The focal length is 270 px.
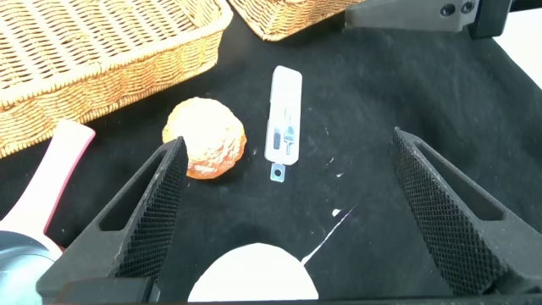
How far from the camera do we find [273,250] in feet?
0.729

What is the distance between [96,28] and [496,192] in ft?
1.862

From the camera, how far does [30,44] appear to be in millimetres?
248

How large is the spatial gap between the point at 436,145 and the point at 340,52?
0.651 feet

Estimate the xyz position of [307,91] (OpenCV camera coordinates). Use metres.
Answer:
(0.055, -0.077, 0.356)

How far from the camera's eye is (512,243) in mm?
67

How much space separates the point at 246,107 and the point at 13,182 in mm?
217

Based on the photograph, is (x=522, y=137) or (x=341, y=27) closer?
(x=341, y=27)

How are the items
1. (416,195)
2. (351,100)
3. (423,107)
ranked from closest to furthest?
(416,195) < (351,100) < (423,107)

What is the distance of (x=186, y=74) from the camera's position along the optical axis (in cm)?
29.5

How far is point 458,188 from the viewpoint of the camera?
8.5 centimetres

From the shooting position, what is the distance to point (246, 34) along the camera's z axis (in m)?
0.361

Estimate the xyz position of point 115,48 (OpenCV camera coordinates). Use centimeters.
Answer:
(-15.3, -10.5, 27.7)

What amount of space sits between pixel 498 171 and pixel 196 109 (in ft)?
1.554

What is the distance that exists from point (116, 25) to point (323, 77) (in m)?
0.255

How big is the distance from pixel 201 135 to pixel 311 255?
156 millimetres

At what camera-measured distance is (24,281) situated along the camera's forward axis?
0.626ft

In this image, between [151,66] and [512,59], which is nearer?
[151,66]

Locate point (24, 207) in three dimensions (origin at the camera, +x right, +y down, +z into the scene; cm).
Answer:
(-14.6, 3.4, 16.4)

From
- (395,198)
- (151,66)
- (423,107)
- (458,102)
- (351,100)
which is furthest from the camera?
(458,102)

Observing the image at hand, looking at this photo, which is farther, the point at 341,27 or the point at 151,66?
the point at 341,27

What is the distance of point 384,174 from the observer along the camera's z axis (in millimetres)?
343

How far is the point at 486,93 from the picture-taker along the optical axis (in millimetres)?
509
